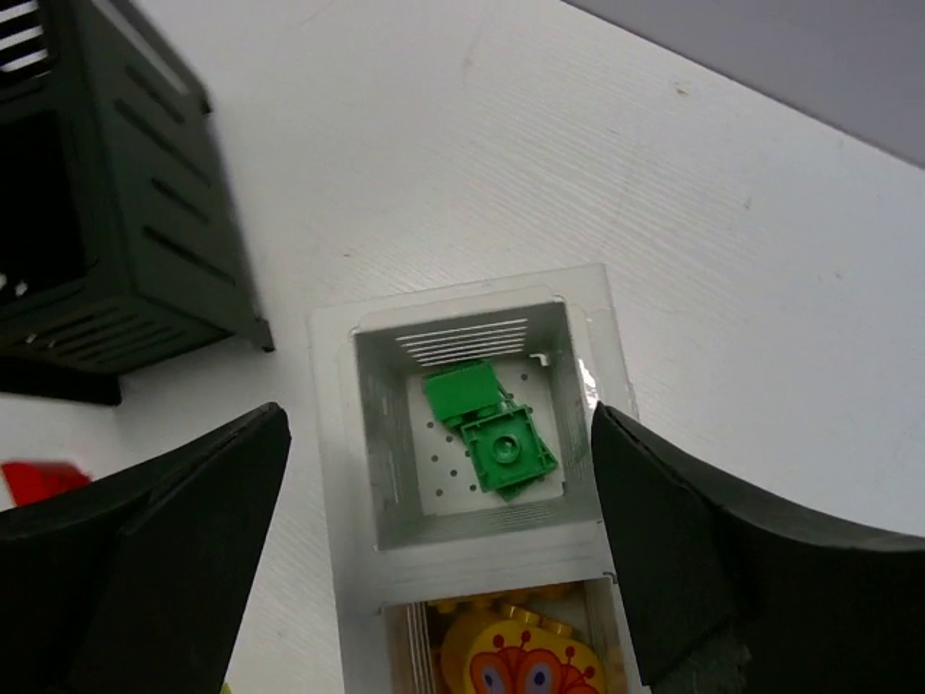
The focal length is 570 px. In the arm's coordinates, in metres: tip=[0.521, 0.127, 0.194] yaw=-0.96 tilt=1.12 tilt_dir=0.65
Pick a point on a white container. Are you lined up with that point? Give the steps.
White container: at (377, 354)
Spot straight below the gripper: (468, 449)
Gap right in the picture: about -0.034 m
Gap up in the picture: about 0.034 m
Picture right, in the arm's axes = (cos(yaw), sin(yaw)) = (cos(-0.96), sin(-0.96)) = (0.574, -0.819)
Picture up, in the arm's axes = (-sin(yaw), cos(yaw)) = (0.819, 0.574)
Move = gap right * picture right + gap up * picture up = -0.034 * (0.574, -0.819) + 0.034 * (0.819, 0.574) = (0.008, 0.047) m
New position = tip + move = (0.521, 0.127) + (0.008, 0.047) = (0.529, 0.174) m
Length of the move = sqrt(0.008^2 + 0.047^2) = 0.048 m
Lined up (within 0.02 m)? 0.048 >= 0.02, so no
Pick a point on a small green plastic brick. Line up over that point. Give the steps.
Small green plastic brick: at (509, 451)
Spot straight below the gripper: (468, 449)
Gap right in the picture: about 0.019 m
Gap up in the picture: about -0.001 m
Picture right, in the arm's axes = (cos(yaw), sin(yaw)) = (cos(-0.96), sin(-0.96)) = (0.574, -0.819)
Picture up, in the arm's axes = (-sin(yaw), cos(yaw)) = (0.819, 0.574)
Move = gap right * picture right + gap up * picture up = 0.019 * (0.574, -0.819) + (-0.001) * (0.819, 0.574) = (0.010, -0.016) m
New position = tip + move = (0.521, 0.127) + (0.010, -0.016) = (0.531, 0.111) m
Length of the move = sqrt(0.010^2 + (-0.016)^2) = 0.019 m
Lined up before the move (within 0.02 m)? 0.019 < 0.02, so yes
